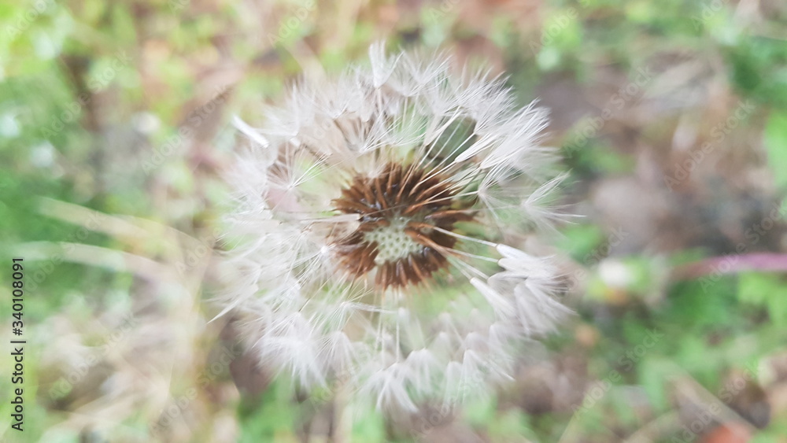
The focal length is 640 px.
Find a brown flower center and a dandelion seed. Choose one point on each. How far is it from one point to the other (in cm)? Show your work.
Brown flower center: at (400, 224), depth ≈ 7.4 cm
Dandelion seed: at (393, 234), depth ≈ 7.4 cm
Gap in the image plane ≈ 0.1 cm
Depth gap = 7.4 - 7.4 = 0.0 cm
Straight-line distance = √(gap in the image plane² + depth gap²) = √(0.1² + 0.0²) = 0.1 cm
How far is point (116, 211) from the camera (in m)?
0.11
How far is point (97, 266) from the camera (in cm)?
10.8
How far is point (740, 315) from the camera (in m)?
0.09
